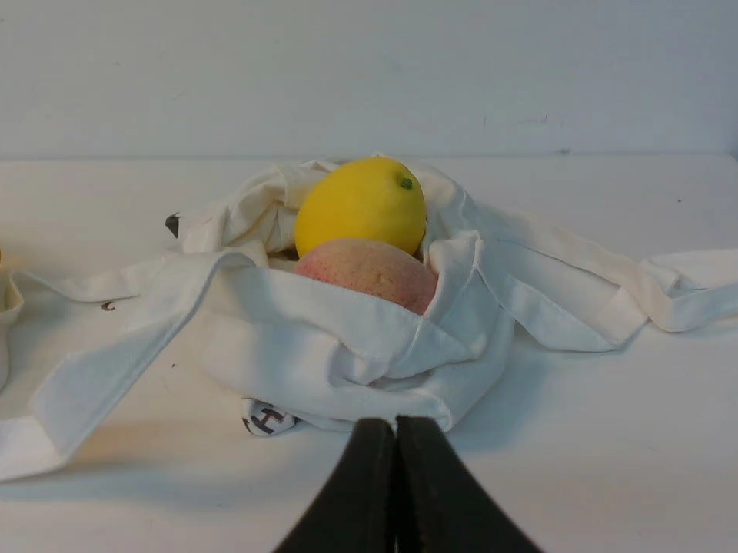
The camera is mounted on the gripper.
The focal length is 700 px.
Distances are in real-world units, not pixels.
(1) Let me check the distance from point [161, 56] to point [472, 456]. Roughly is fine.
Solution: Roughly 391 millimeters in a straight line.
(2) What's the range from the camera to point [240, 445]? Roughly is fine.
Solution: About 327 millimeters from the camera.
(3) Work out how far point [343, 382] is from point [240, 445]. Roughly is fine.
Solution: approx 61 millimeters
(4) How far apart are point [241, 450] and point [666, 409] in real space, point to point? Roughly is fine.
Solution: Straight line: 213 millimeters.
